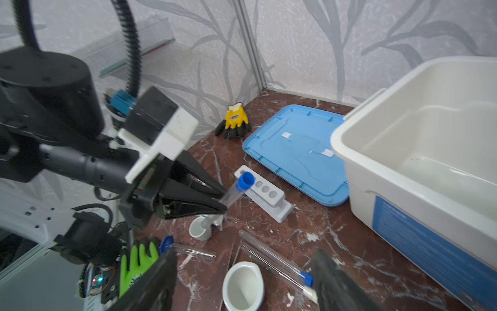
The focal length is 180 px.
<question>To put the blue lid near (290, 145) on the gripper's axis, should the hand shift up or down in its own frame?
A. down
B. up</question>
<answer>A</answer>
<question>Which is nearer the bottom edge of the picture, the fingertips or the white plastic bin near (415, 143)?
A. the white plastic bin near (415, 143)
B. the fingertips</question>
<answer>B</answer>
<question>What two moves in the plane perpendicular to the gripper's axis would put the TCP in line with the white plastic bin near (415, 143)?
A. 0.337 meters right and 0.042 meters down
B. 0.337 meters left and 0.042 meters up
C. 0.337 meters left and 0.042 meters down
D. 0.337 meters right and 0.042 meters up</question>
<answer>A</answer>
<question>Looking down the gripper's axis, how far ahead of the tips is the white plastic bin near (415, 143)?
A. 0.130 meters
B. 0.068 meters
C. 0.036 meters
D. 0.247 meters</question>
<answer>D</answer>
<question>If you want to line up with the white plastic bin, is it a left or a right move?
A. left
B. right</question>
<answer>B</answer>
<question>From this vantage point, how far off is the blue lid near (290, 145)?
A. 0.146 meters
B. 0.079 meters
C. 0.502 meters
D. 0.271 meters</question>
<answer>C</answer>
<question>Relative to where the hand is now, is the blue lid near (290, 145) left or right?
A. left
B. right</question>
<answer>B</answer>
